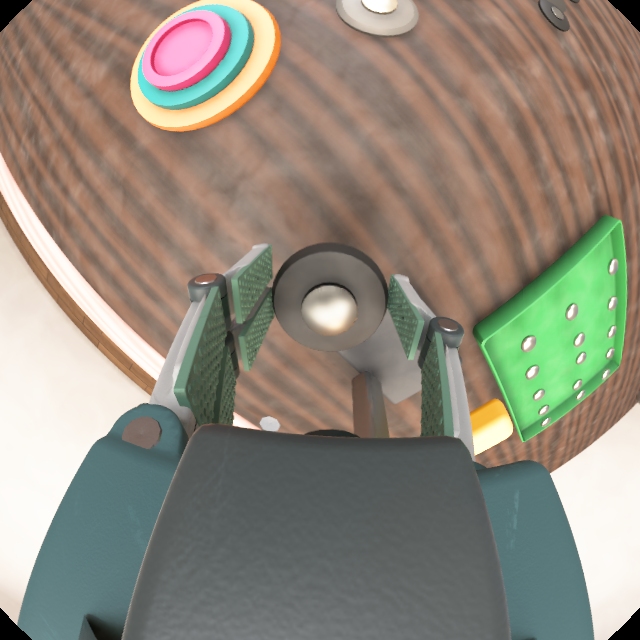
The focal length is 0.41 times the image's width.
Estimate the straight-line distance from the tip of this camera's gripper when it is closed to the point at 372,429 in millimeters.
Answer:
147

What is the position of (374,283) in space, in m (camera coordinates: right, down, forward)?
(0.038, -0.025, 0.177)

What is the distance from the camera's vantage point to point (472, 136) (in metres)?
0.185

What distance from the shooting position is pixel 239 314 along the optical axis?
13.1cm

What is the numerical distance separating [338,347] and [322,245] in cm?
8.2

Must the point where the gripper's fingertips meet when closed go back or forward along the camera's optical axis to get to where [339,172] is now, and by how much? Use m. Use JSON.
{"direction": "forward", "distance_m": 0.046}

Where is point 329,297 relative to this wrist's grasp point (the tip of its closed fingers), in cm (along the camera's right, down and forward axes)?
(-0.1, 0.0, -0.1)

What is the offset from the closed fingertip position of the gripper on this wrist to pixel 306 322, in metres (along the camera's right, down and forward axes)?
(-0.017, 0.017, 0.012)

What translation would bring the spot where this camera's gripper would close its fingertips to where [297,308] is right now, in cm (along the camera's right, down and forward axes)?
(-2.3, 0.7, 1.4)

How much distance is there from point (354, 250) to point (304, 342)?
82 mm

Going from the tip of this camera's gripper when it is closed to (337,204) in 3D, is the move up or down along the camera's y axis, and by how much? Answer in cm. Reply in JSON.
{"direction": "up", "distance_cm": 9.9}

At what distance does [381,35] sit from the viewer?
0.135 meters

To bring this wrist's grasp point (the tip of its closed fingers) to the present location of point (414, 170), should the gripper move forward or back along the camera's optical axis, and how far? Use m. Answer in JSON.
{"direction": "forward", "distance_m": 0.038}

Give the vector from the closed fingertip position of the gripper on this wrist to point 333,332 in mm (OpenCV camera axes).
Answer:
(3, 24, 14)

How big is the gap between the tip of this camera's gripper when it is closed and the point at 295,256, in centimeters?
3.8

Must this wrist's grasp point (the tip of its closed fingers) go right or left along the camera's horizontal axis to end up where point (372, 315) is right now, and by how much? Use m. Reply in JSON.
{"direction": "right", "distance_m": 0.032}

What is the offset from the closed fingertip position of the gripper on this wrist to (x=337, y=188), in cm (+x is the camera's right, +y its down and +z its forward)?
(1.0, -11.3, 5.5)

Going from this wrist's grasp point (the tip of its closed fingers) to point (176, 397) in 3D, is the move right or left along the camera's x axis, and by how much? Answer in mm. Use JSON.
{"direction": "left", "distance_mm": 44}

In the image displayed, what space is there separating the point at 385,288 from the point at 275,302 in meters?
0.081

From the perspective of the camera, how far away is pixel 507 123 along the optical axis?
6.62 inches
